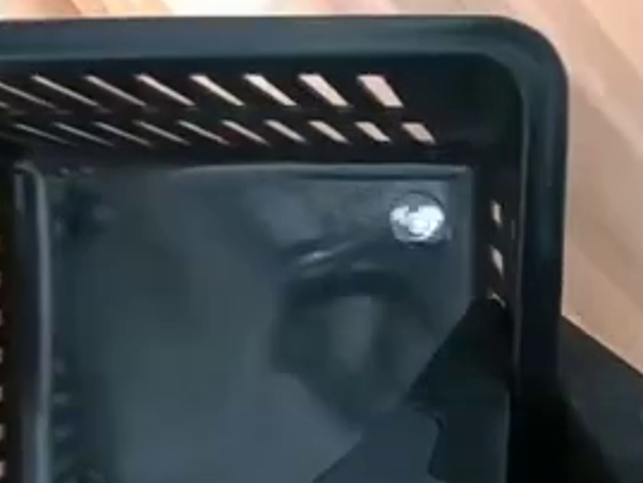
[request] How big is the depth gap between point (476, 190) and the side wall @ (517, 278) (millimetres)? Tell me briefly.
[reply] My estimate is 54 mm.
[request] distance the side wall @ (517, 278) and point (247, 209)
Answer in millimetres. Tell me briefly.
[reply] Somewhere around 77 mm.
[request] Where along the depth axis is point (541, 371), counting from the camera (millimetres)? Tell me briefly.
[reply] Roughly 81 mm from the viewpoint.
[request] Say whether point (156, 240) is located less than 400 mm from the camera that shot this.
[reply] yes
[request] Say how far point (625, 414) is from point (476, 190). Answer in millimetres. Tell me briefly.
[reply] My estimate is 75 mm.
